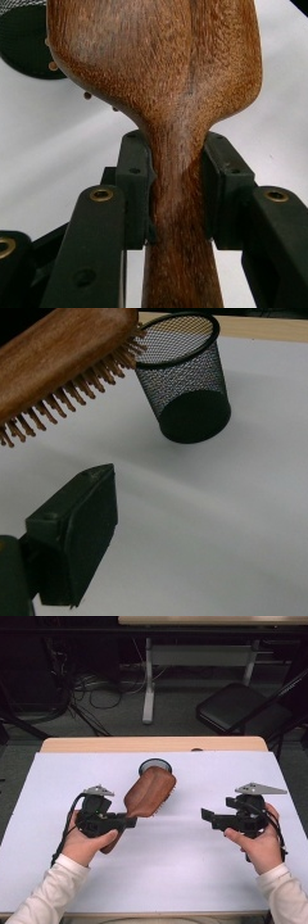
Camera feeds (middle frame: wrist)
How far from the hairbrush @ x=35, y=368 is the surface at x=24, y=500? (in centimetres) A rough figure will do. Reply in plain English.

I get 20 centimetres.

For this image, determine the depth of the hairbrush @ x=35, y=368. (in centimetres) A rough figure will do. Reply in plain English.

Looks like 16 centimetres.

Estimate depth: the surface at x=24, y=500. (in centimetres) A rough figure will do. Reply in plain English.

About 33 centimetres.

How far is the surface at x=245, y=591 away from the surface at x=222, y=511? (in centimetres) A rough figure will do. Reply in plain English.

approx 7 centimetres

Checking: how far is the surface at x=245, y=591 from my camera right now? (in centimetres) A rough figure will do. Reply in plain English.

I'd estimate 19 centimetres.

